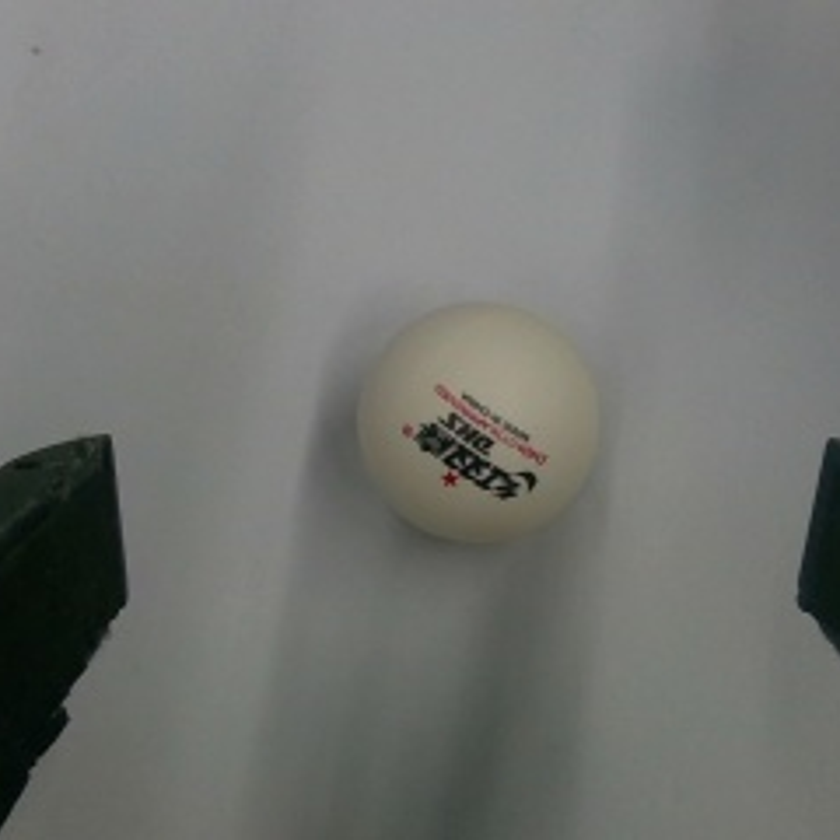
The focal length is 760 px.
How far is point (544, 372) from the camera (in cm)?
11.6
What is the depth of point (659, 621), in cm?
14.3
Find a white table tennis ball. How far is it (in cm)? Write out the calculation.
Pixel: (481, 421)
Endpoints: (358, 423), (596, 423)
Size in the image = 596 - 358 = 238 px
Actual size ~ 3.7 cm
Depth = focal length * actual size / size in the image = 760 * 3.7 / 238 = 11.8 cm
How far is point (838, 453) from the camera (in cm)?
8.5
